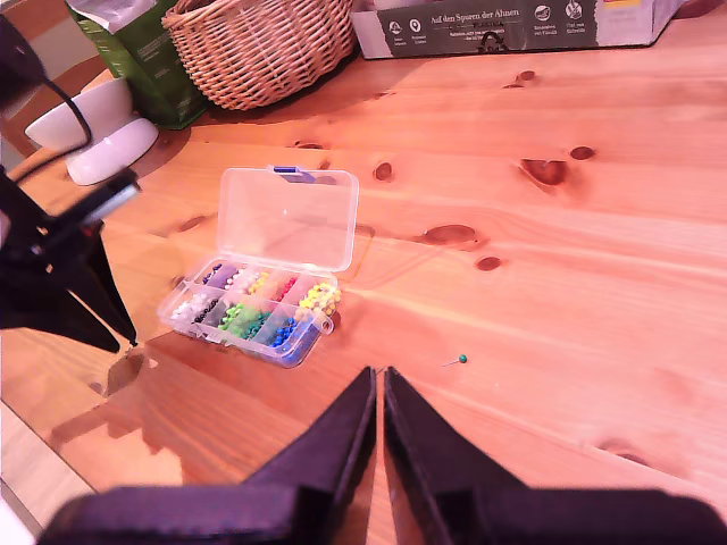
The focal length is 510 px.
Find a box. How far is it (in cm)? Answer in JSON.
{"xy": [286, 218], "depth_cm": 42.0}
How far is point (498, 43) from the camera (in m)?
0.48
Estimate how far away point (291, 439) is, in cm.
26.8
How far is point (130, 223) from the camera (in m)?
0.52
